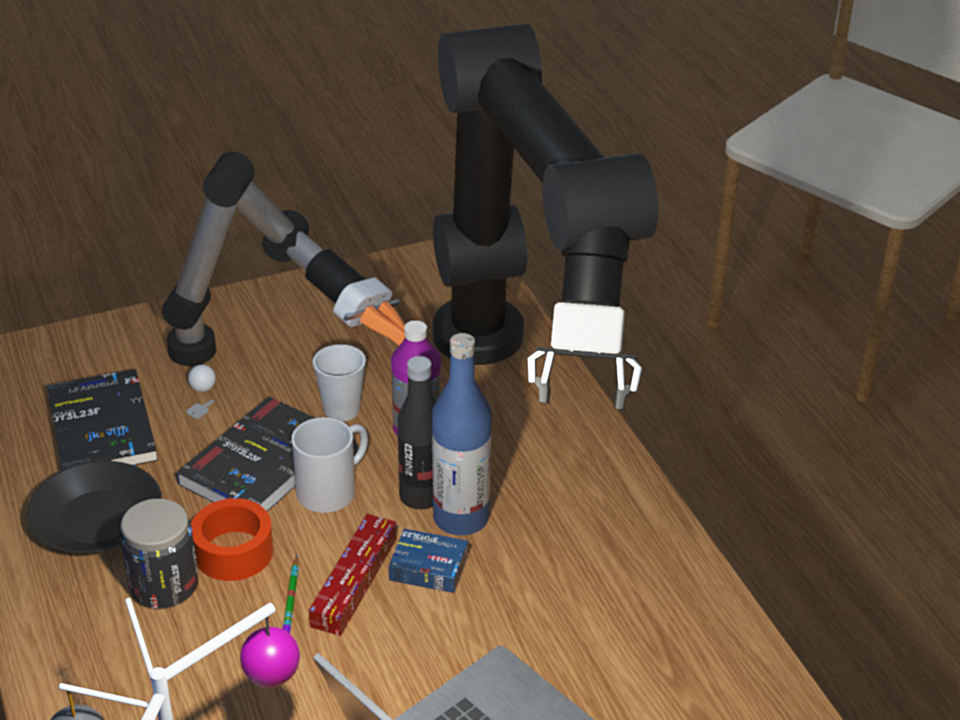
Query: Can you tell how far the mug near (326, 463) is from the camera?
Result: 2.18 m.
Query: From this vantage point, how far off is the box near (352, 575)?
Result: 2.10 m.
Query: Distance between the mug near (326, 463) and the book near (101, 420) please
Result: 0.38 m.
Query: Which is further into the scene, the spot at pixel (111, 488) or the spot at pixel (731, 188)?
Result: The spot at pixel (731, 188).
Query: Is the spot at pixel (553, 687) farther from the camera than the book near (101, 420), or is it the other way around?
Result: The book near (101, 420).
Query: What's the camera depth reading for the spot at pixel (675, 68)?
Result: 4.55 m.
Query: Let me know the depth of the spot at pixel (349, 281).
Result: 2.40 m.
